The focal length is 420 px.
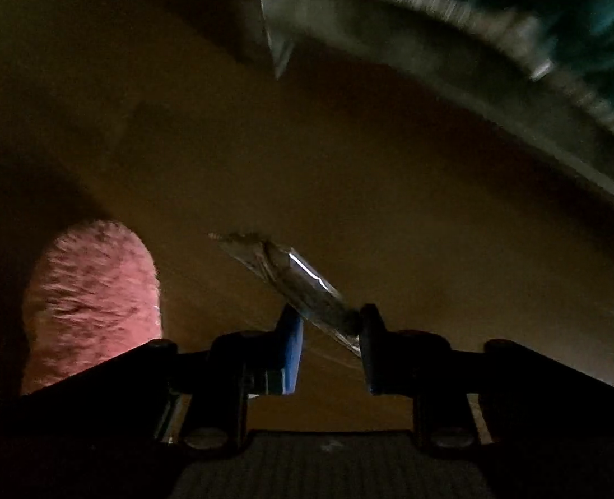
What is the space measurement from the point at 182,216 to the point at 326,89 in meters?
0.163

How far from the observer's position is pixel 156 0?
338mm

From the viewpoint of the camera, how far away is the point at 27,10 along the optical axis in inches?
13.48

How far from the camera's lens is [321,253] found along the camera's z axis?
1.133 ft

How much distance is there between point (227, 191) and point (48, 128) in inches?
7.95

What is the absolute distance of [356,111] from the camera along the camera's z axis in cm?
33.8

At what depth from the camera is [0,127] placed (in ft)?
1.139

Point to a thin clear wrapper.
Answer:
(287, 275)

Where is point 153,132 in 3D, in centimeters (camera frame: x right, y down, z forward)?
(-13.7, -10.0, 34.4)

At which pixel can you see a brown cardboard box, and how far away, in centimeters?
(279, 121), 34.2 centimeters

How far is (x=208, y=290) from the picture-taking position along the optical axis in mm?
351

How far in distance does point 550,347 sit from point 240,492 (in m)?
0.384

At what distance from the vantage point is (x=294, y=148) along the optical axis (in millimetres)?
342

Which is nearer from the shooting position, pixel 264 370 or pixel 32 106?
pixel 264 370

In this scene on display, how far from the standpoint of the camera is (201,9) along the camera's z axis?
0.336m

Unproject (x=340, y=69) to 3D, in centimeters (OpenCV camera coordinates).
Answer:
(2.8, -15.3, 33.5)

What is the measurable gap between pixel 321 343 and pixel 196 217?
0.488 feet
